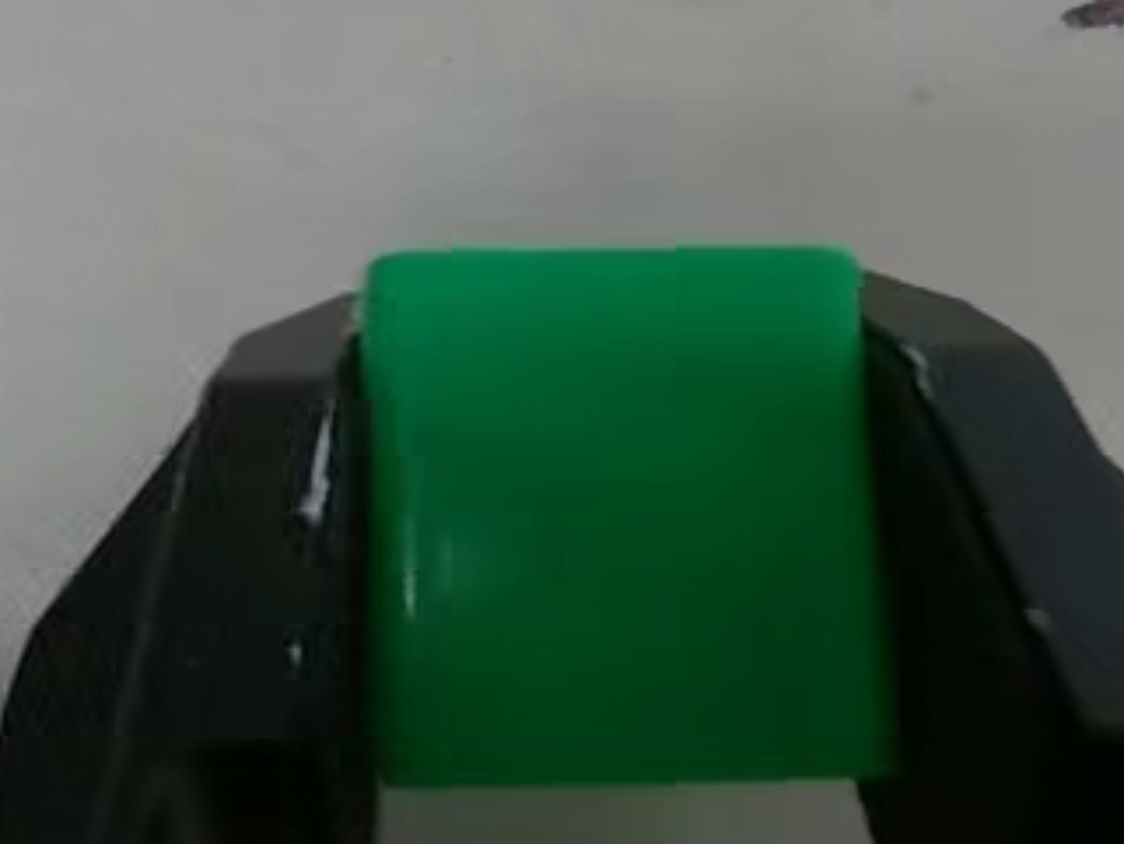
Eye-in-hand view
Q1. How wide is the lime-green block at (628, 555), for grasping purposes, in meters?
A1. 0.027 meters wide.

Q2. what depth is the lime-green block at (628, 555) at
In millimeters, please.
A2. Maybe 74 millimeters.

